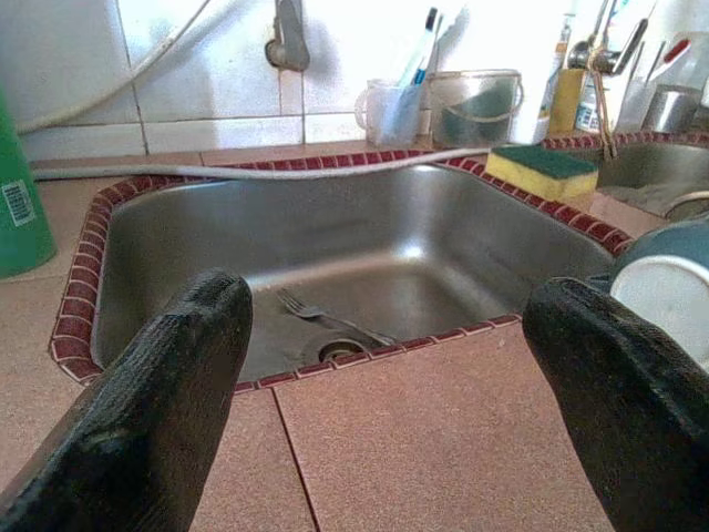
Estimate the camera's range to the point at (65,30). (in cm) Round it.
43 centimetres.
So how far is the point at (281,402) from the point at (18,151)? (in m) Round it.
0.23 metres.
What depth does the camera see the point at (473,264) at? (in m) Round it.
0.54 metres.
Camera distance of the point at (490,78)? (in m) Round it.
0.53 metres.
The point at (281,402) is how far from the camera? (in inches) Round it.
8 inches.
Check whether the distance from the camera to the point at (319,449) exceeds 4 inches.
Yes.
